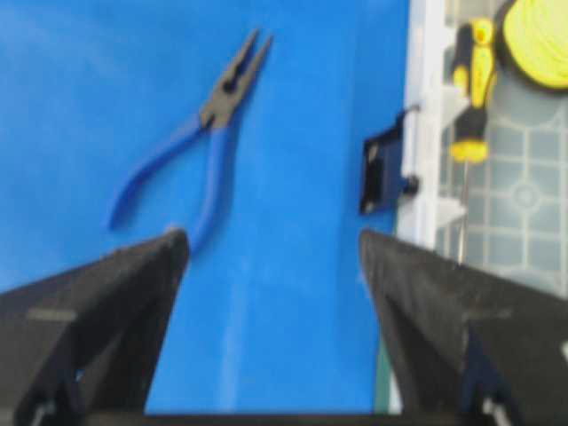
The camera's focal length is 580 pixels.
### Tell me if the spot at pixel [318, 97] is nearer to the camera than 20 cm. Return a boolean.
False

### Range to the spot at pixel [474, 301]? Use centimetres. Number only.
9.5

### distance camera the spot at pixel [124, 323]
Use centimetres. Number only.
11.0

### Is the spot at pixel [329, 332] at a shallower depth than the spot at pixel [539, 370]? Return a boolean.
False

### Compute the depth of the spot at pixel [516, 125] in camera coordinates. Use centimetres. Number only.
36.8

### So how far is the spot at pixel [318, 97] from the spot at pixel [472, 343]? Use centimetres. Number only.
27.4

